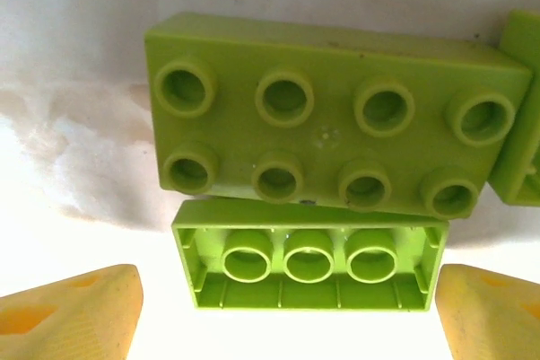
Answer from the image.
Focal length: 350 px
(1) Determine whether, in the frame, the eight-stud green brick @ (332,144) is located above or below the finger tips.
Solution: Above.
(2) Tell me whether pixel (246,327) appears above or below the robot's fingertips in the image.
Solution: Below.
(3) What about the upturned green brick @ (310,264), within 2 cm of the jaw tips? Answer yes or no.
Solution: Yes.
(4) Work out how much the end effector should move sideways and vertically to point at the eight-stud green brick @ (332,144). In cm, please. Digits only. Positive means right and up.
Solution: [+1, +5]
